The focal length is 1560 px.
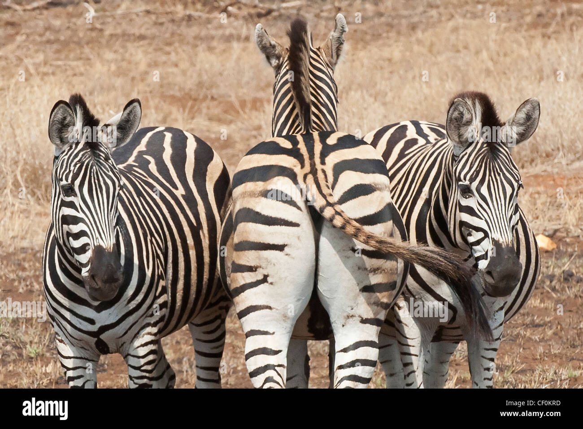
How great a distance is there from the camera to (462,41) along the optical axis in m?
34.5

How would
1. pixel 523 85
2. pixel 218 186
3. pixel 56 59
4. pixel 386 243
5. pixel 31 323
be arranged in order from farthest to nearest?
pixel 56 59, pixel 523 85, pixel 31 323, pixel 218 186, pixel 386 243

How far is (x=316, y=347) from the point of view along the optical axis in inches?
609

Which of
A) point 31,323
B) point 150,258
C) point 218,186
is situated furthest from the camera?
point 31,323

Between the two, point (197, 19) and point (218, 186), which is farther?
point (197, 19)

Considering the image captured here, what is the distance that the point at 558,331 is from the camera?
15.5m

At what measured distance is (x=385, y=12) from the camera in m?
41.9

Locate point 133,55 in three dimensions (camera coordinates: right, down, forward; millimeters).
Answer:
(-3699, -3715, 36562)

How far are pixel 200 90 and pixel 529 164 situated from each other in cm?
990

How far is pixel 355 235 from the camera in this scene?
7.70 m

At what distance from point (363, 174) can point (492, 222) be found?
2.76 ft

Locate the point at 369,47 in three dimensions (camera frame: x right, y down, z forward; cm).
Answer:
(186, -399, 3725)

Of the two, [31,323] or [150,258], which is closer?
[150,258]

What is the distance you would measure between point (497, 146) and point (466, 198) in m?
0.35

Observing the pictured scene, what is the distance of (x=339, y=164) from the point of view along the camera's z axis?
824 centimetres

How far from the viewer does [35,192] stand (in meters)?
22.0

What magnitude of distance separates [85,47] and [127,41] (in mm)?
1692

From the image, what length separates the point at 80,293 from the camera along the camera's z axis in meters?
8.84

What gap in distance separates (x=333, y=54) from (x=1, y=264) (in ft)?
23.2

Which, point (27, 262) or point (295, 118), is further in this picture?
point (27, 262)

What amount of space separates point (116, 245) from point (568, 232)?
11.6m

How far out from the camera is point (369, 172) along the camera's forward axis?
824 centimetres

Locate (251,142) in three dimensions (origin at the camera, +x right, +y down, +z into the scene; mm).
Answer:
(-677, -1232, 26594)
